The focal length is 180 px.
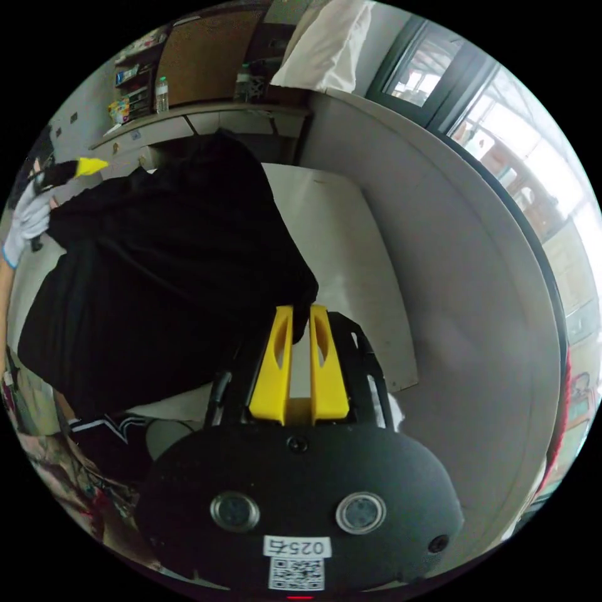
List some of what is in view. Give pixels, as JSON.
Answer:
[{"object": "pants", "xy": [175, 251]}, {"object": "table", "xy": [338, 239]}]

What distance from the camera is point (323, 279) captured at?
27.2 cm
